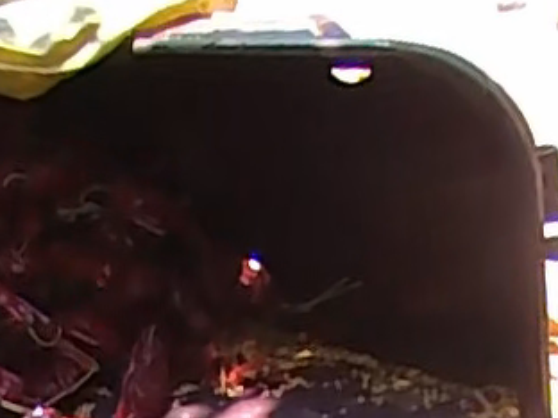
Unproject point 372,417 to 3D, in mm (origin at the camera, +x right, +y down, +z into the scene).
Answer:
(56, 128, 649)

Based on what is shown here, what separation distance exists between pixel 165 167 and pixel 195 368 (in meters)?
0.168

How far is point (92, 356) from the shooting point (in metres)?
0.720

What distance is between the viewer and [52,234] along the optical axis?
0.727 meters

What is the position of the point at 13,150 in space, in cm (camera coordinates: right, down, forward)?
(-20.0, -4.5, 76.7)

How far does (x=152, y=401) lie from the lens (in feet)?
2.230

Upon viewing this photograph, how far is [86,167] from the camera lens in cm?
79.3

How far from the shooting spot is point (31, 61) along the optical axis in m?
0.697

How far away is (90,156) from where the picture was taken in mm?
777

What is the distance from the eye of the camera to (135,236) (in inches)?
29.34

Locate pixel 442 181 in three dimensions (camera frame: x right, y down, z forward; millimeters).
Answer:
(114, -19, 782)

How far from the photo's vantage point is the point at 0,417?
2.132 ft

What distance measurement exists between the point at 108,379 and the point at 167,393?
5.2cm

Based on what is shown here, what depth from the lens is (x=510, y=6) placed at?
2.728 metres
